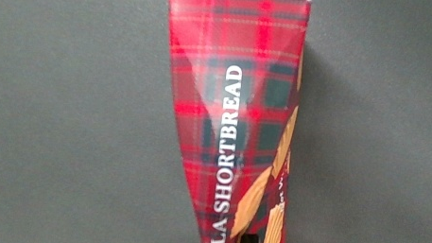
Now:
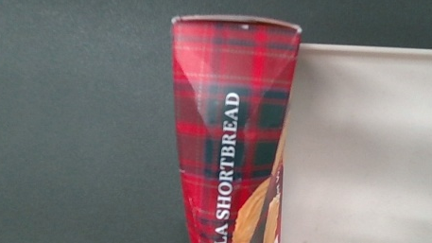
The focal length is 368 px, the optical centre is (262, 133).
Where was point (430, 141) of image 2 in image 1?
out of view
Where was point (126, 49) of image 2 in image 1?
out of view
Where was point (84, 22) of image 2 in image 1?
out of view
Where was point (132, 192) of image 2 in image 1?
out of view
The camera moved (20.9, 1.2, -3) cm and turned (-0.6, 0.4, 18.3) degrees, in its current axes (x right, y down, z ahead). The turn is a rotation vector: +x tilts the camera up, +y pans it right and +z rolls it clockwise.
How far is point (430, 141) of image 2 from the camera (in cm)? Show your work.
Match in image 1: out of view, so can't triangulate
Depth ~ 23.1 cm
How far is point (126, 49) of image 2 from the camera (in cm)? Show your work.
Match in image 1: out of view, so can't triangulate
Depth ~ 23.2 cm
